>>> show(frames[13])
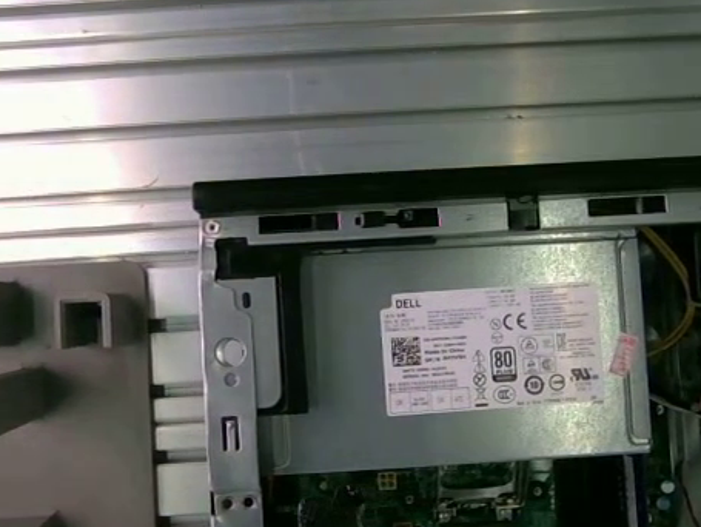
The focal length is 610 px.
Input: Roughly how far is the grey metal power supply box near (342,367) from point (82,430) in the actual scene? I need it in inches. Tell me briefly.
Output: Approximately 8.5 inches.
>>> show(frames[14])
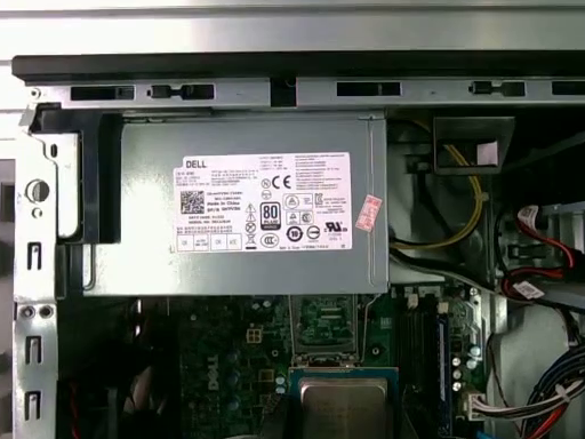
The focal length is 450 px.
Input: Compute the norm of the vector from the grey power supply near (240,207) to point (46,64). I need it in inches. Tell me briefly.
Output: I get 3.9 inches.
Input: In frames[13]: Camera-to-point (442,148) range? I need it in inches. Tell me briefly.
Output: The depth is 15.2 inches.
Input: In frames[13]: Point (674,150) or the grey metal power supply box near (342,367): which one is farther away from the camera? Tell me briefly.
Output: Point (674,150) is further away.
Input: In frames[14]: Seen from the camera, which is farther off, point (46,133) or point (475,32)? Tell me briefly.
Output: Probably point (475,32).
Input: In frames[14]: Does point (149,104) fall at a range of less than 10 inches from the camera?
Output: yep
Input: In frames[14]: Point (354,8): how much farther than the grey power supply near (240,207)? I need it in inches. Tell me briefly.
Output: I'd say 6.5 inches.
